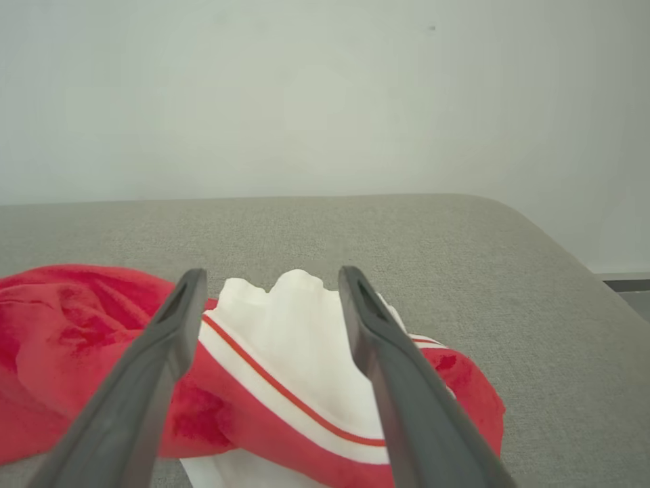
The surface at (462,124) has a depth from the camera of 61.6 centimetres.
The surface at (504,175) has a depth from the camera of 67.6 centimetres.
The surface at (470,273) has a depth from the camera of 34.0 centimetres.
The surface at (384,379) has a depth from the camera of 7.4 centimetres.
The surface at (487,130) has a depth from the camera of 62.7 centimetres.
The surface at (443,359) has a depth from the camera of 20.9 centimetres.
